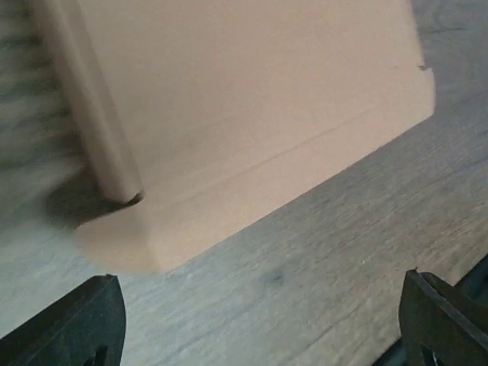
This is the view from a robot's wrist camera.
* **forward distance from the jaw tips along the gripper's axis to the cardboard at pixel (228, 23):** 4.3 inches
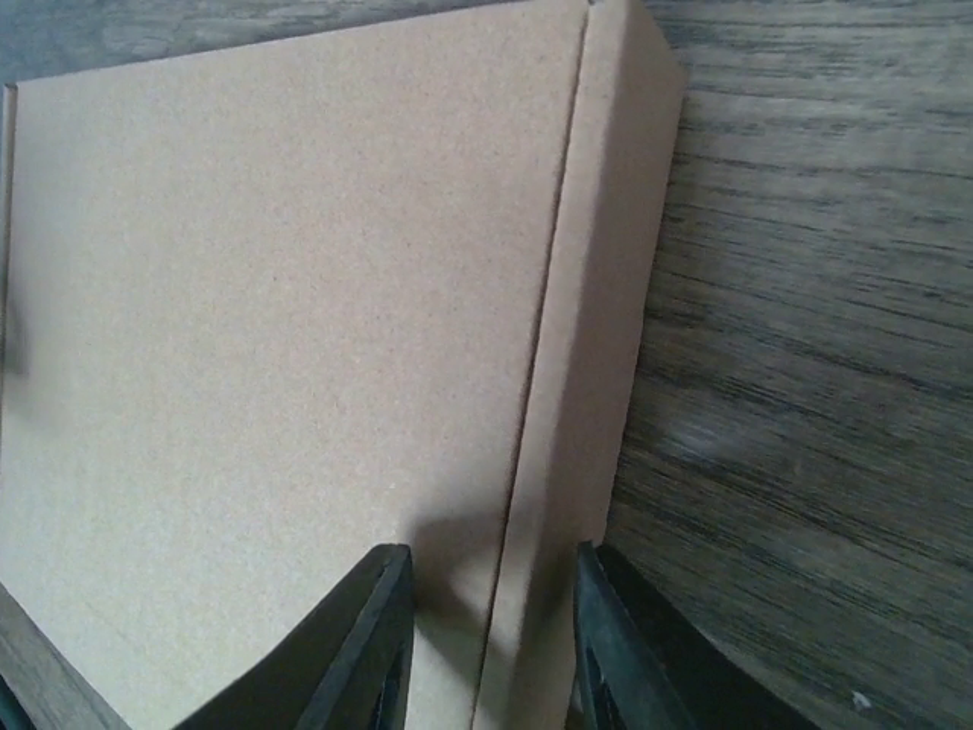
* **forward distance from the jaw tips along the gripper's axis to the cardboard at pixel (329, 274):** 1.1 inches
